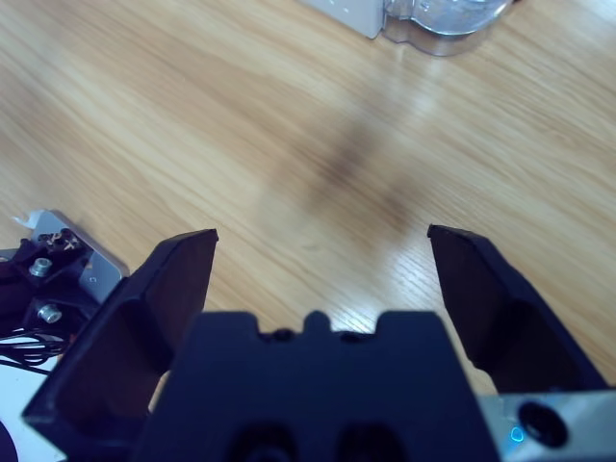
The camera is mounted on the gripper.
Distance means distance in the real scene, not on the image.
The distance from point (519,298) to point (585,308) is 19 cm.
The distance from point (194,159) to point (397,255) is 19 cm.
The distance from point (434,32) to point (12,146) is 40 cm.
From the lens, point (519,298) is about 7 cm away.
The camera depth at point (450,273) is 10 cm.
